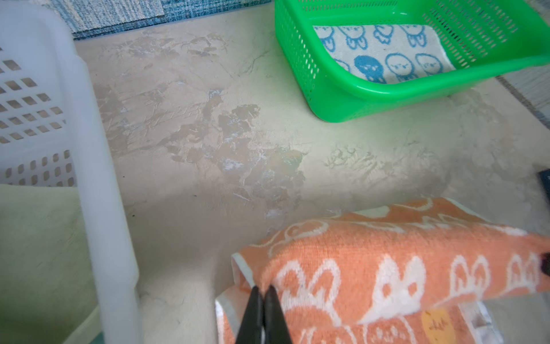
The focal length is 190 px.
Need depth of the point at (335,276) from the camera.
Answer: Close to 10.3 centimetres.
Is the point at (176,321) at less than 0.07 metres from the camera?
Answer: No.
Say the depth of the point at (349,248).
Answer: I'd say 10.9 centimetres.
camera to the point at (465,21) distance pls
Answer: Around 33.1 centimetres.
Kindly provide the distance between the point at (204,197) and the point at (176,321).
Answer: I get 10.5 centimetres.
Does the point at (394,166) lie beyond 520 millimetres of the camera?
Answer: No.
